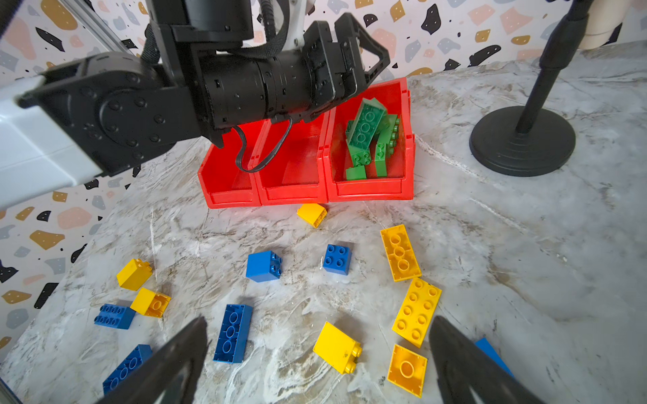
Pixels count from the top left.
Which way should you move, and how far in each direction, so you point directly at the yellow brick near [338, 348]? Write numbers in words.
=> right: one inch, then down: six inches
How far does the short blue brick near [234, 330] sit to either side of the jaws? Write numbers in words.
=> left: four inches
gripper has to go right for the blue cube near [264, 263]?
=> no
